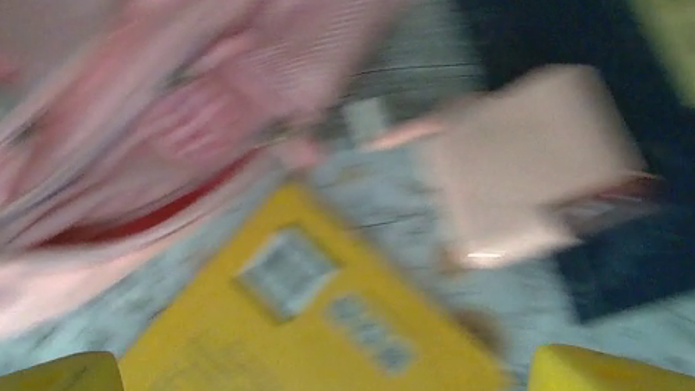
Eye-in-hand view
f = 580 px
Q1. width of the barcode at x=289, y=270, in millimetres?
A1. 35 mm

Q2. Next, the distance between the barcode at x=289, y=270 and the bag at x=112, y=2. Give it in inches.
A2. 6.1 in

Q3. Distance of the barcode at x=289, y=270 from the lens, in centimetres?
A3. 28.0 cm

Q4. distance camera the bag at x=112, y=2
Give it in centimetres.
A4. 27.8 cm

